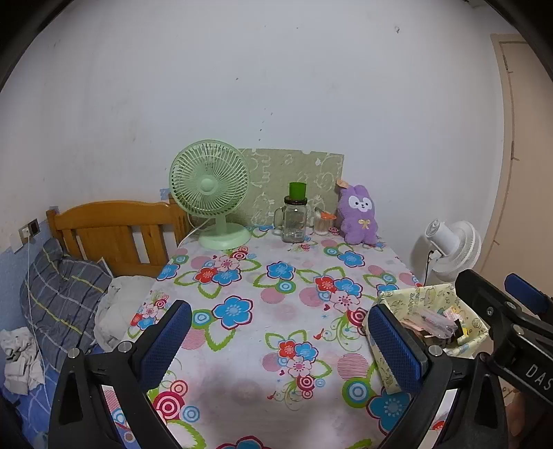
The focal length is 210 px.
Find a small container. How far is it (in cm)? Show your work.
Pixel: (290, 217)
Edges: (288, 242), (292, 182)
Apparent size = √((292 - 288)² + (242 - 182)²) = 60 px
Actual size ≈ 19.0 cm
Distance from the camera = focal length × actual size / apparent size = 210 × 19.0 / 60 = 66.5 cm
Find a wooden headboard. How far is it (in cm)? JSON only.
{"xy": [102, 225], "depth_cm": 70.7}
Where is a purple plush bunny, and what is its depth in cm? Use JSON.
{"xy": [356, 208], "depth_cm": 68.2}
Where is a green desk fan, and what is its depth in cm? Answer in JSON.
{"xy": [210, 173], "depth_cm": 48.3}
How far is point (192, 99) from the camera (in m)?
0.57
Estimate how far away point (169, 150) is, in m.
0.65
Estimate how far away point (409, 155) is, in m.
0.70
